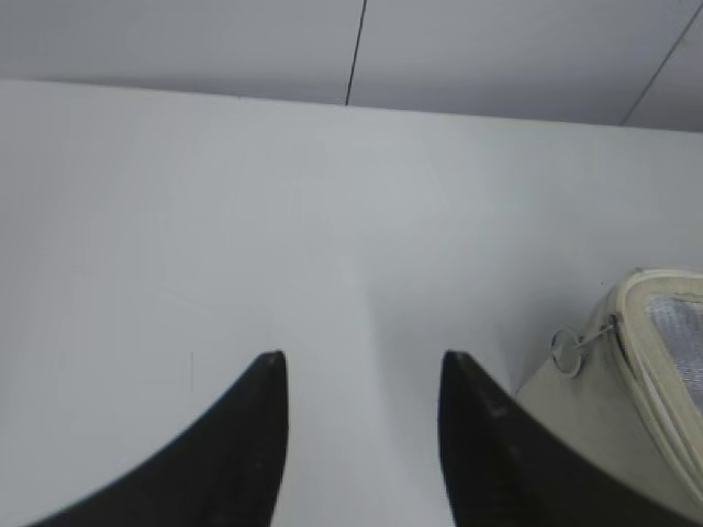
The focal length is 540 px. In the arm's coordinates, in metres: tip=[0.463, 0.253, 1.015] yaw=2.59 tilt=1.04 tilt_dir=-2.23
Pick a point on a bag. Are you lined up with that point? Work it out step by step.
Bag: pixel (637, 407)
Spot straight below the gripper: below the image
Error right in the image ≈ 0.164 m
Error up in the image ≈ 0.058 m
Image right, in the arm's axes = (cos(yaw), sin(yaw)) = (cos(2.59), sin(2.59)) = (-0.852, 0.524)
Image up, in the arm's axes = (-sin(yaw), cos(yaw)) = (-0.524, -0.852)
Move = error right × image right + error up × image up = 0.164 × (-0.852, 0.524) + 0.058 × (-0.524, -0.852) = (-0.170, 0.037) m
New position = tip + move = (0.463, 0.253) + (-0.170, 0.037) = (0.293, 0.290) m
Length of the move = √((-0.170)² + 0.037²) = 0.174 m
Lined up (within 0.02 m)? 0.174 ≥ 0.02, so no
